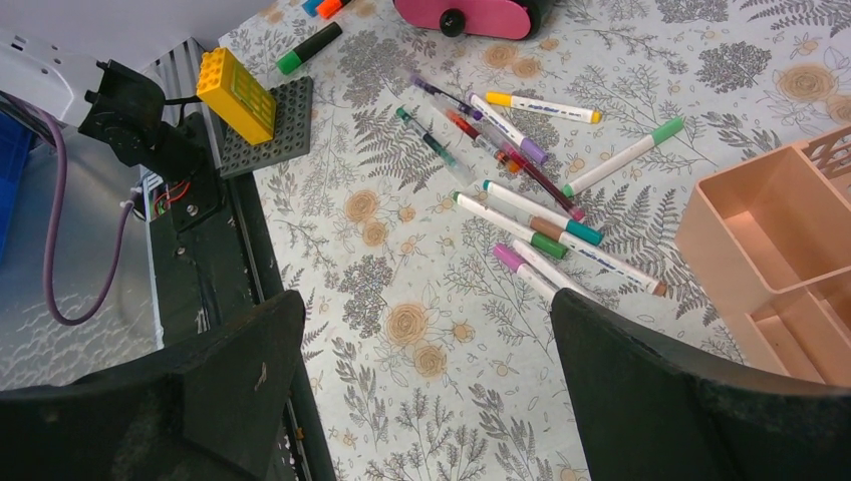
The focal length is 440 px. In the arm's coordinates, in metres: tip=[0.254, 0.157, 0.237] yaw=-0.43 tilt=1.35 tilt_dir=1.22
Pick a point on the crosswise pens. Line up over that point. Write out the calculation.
Crosswise pens: at (543, 106)
Going straight down, the gripper lands at: (522, 390)
Gap right in the picture ≈ 0.049 m
Gap up in the picture ≈ 0.274 m
Picture right, in the arm's axes = (cos(yaw), sin(yaw)) = (cos(-0.43), sin(-0.43)) = (0.909, -0.417)
Picture up, in the arm's axes = (-sin(yaw), cos(yaw)) = (0.417, 0.909)
Move = gap right × picture right + gap up × picture up = 0.049 × (0.909, -0.417) + 0.274 × (0.417, 0.909) = (0.159, 0.229) m
New position = tip + move = (0.254, 0.157) + (0.159, 0.229) = (0.413, 0.386) m
Length of the move = √(0.159² + 0.229²) = 0.279 m
Already lined up (within 0.02 m)? 0.279 ≥ 0.02, so no
